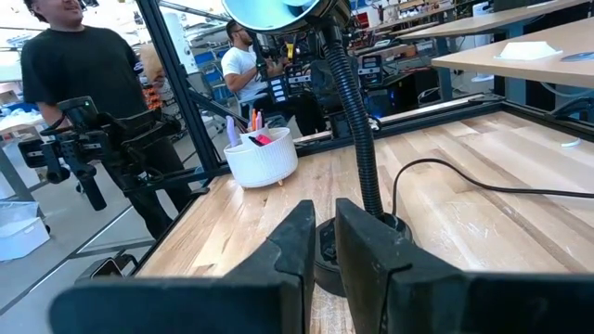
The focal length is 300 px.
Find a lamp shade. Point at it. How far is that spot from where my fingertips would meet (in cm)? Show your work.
Where the fingertips would meet: at (327, 219), depth ~ 10.9 cm
Lamp shade: at (269, 17), depth ~ 28.1 cm
Forward = object depth - fingertip depth = 28.1 - 10.9 = 17.2 cm
Right of the fingertips ~ -3.7 cm
Down from the fingertips ~ -15.9 cm
Distance = sqrt(forward**2 + right**2 + down**2) = sqrt(17.2**2 + (-3.7)**2 + (-15.9)**2) = 23.7 cm
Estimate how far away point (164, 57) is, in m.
0.733
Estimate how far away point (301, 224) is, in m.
0.085
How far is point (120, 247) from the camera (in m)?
2.405
